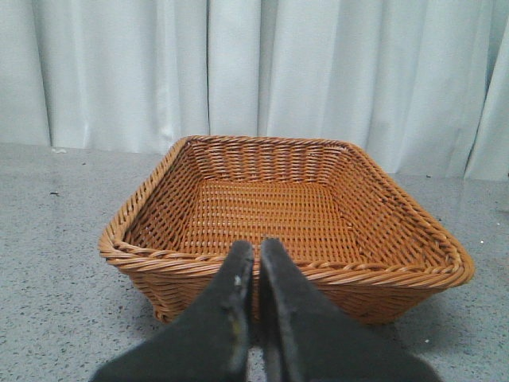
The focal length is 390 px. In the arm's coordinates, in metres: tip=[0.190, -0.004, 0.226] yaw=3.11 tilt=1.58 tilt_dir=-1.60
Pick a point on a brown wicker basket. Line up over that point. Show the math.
Brown wicker basket: pixel (359, 238)
Where the gripper would land: below the picture
Gap right in the picture ≈ 0.118 m
Gap up in the picture ≈ 0.238 m
Picture right, in the arm's axes = (cos(yaw), sin(yaw)) = (cos(3.11), sin(3.11)) = (-1.000, 0.032)
Picture up, in the arm's axes = (-sin(yaw), cos(yaw)) = (-0.032, -1.000)
Move = gap right · picture right + gap up · picture up = 0.118 · (-1.000, 0.032) + 0.238 · (-0.032, -1.000) = (-0.126, -0.234) m
Target = tip + move = (0.190, -0.004) + (-0.126, -0.234) = (0.064, -0.238) m
Distance to move = √((-0.126)² + (-0.234)²) = 0.266 m
Lined up to begin with (within 0.02 m)? 0.266 ≥ 0.02, so no
